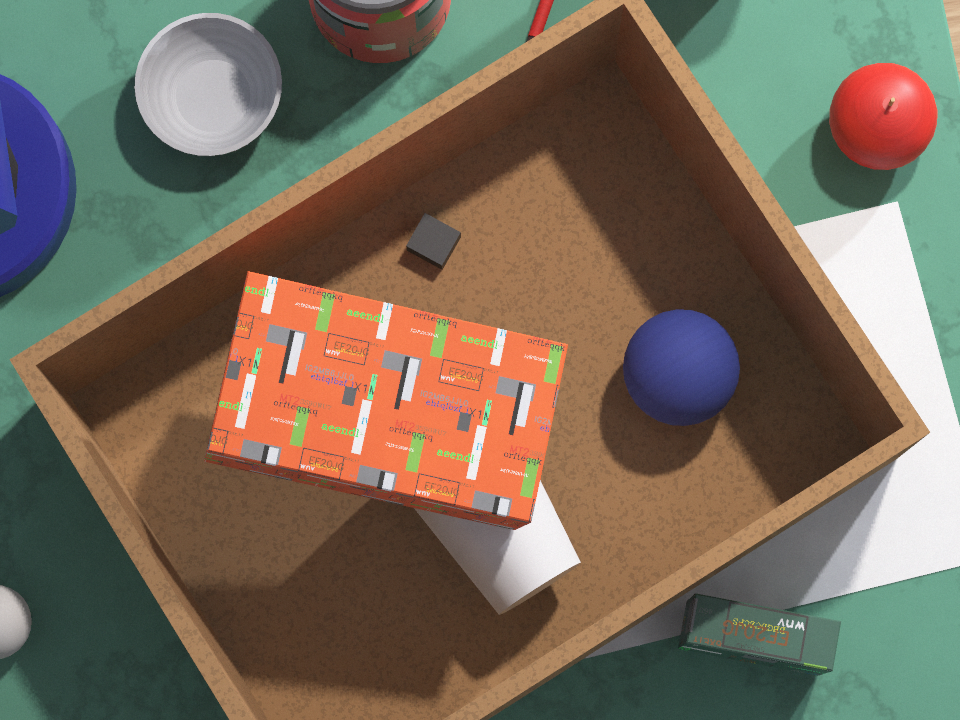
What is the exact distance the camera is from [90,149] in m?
1.582

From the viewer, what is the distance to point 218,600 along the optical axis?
1.536 meters

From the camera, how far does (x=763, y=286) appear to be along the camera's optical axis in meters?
1.563

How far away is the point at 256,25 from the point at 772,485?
0.412 meters

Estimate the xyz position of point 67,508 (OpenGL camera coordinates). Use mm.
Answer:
(-241, -87, -1549)

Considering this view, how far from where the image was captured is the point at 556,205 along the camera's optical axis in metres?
1.571

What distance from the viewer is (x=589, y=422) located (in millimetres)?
1551

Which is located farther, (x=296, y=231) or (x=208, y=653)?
(x=296, y=231)

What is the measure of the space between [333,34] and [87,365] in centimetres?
24.2

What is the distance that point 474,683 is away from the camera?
1.528 m

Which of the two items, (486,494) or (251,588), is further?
(251,588)

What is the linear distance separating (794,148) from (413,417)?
0.322 m

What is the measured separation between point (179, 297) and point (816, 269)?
355mm

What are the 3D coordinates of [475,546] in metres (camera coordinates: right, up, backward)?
(-0.002, -0.104, -1.476)

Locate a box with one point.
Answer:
[759, 635]

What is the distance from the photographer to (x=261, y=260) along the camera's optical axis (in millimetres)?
1525

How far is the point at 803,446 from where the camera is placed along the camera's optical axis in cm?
154.8
